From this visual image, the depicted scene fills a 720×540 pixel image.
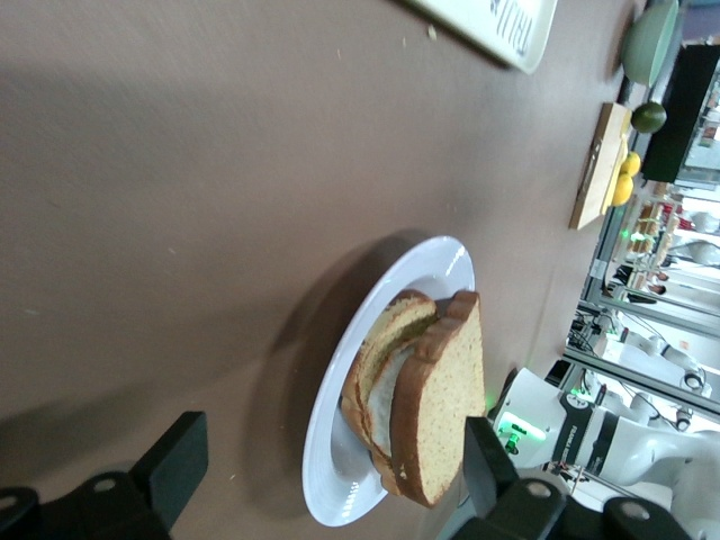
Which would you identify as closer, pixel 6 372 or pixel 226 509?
pixel 6 372

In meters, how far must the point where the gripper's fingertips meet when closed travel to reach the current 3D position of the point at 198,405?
0.08

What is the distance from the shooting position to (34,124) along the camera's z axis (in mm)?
125

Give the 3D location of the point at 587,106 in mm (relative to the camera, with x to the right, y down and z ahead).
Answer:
(351, -264, 677)

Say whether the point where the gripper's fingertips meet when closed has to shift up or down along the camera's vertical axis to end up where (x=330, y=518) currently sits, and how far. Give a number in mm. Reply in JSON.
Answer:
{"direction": "down", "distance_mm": 98}

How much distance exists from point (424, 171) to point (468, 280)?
3.97 inches

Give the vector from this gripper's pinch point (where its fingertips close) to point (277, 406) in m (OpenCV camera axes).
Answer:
(-0.041, 0.016, 0.095)

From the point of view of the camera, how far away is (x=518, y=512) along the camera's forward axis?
0.10 m

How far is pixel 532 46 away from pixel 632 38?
0.49m

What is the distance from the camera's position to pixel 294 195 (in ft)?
0.72

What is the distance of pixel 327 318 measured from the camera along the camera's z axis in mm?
276

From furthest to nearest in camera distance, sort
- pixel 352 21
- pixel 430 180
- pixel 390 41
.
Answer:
pixel 430 180 → pixel 390 41 → pixel 352 21

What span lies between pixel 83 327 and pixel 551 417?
77.7 cm

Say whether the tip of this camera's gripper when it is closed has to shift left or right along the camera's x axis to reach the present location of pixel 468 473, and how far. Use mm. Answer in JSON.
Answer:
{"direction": "right", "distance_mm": 45}

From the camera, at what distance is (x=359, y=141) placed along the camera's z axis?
247 mm

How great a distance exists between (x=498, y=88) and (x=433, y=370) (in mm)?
263

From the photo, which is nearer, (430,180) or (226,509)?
(226,509)

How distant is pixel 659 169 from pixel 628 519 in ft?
6.52

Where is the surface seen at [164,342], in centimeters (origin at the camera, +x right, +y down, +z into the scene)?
(-8.4, 2.8, 18.2)

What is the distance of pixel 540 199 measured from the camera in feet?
2.01

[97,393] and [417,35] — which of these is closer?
[97,393]

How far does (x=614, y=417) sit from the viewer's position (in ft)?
2.45

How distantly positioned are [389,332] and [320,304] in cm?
6.2

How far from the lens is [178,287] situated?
0.590 feet

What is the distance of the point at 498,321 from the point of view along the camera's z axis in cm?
62.5

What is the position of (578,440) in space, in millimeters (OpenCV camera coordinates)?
(366, 281, 736)

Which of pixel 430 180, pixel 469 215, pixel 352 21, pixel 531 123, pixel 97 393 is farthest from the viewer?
pixel 531 123
